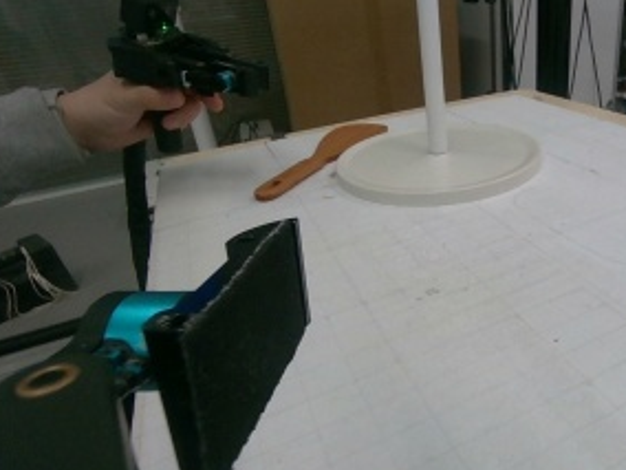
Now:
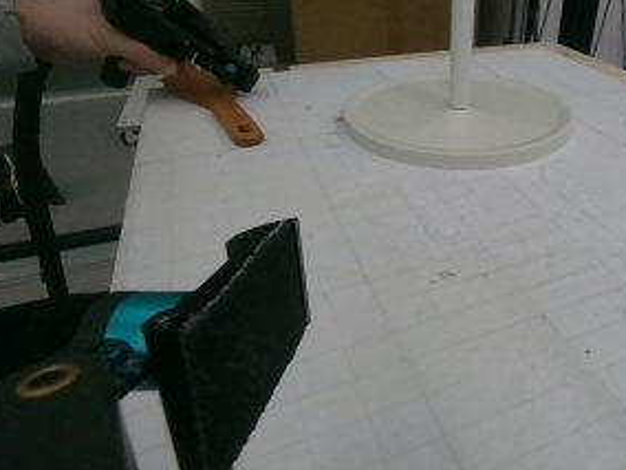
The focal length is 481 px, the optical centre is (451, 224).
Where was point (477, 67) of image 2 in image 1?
[453, 116]
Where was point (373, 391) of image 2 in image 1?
[372, 388]
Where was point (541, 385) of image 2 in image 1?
[515, 369]
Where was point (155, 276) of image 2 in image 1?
hidden
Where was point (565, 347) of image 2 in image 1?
[536, 338]
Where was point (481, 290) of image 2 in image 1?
[462, 300]
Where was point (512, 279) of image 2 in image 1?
[489, 289]
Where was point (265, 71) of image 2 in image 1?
[263, 141]
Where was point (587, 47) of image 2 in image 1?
[564, 90]
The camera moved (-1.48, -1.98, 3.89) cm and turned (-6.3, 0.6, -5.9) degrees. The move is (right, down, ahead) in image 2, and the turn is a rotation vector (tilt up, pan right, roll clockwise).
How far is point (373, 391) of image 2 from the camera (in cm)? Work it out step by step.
Same point in image 1: (372, 388)
Lens distortion: small
Corrected for the turn = (372, 388) rotated by (6.3, -0.6, 5.9) degrees = (356, 322)
Disparity in y = 322 - 391 = -69 px
Pixels from centre = 322 - 224 = 98 px
Depth = (focal length * move down - pixels from centre * move ahead) / disparity = (481 * (-1.98) - 98 * 3.89) / (-69) = (-952.38 - 381.22) / (-69) = -1333.6 / (-69) = 19.3 cm
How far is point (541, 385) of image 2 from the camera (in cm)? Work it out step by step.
Same point in image 1: (515, 369)
Lens distortion: small
Corrected for the turn = (515, 369) rotated by (6.3, -0.6, 5.9) degrees = (496, 318)
Disparity in y = 318 - 385 = -67 px
Pixels from centre = 318 - 224 = 94 px
Depth = (focal length * move down - pixels from centre * move ahead) / disparity = (481 * (-1.98) - 94 * 3.89) / (-67) = (-952.38 - 365.66) / (-67) = -1318.04 / (-67) = 19.7 cm
